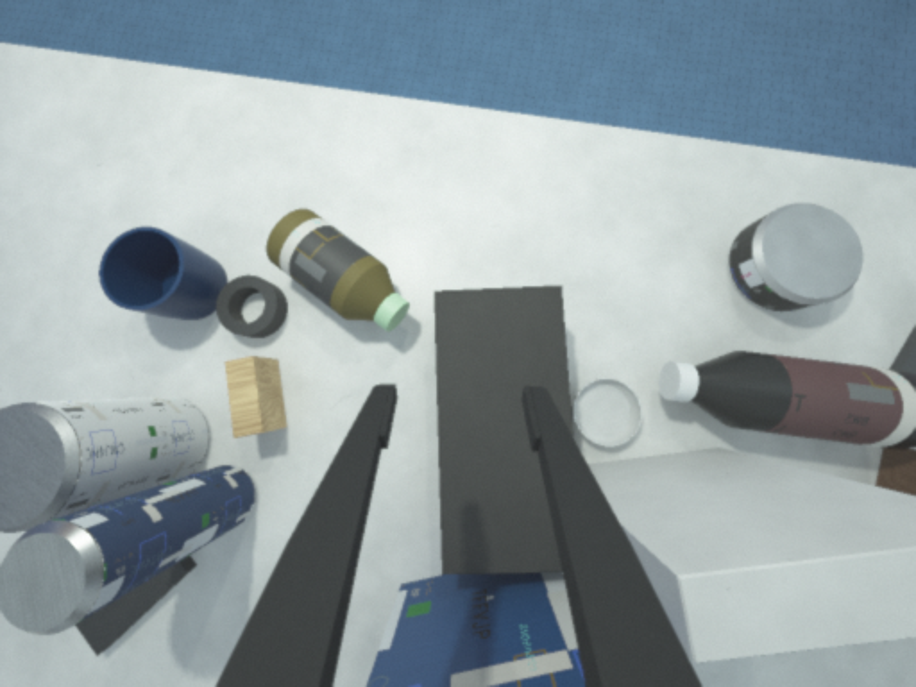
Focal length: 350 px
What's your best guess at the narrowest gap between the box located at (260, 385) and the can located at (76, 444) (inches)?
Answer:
1.7
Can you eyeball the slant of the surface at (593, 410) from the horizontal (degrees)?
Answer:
0
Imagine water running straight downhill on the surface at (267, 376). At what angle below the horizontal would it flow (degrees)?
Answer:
90
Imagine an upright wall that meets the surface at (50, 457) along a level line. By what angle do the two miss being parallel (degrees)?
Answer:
90
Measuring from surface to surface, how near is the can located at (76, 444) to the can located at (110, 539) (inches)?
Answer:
0.4
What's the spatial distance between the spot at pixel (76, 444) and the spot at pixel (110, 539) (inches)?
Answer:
2.5
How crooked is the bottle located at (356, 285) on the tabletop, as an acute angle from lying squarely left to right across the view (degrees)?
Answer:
37
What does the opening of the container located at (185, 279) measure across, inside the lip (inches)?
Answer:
2.4
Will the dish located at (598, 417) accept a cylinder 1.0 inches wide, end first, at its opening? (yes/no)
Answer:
Yes.
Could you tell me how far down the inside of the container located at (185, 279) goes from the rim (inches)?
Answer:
2.0
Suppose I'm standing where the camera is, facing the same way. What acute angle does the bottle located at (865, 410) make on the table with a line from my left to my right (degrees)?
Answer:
7
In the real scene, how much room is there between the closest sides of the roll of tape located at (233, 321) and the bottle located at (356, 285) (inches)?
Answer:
0.7
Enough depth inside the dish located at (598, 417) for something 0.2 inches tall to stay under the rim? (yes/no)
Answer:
Yes.
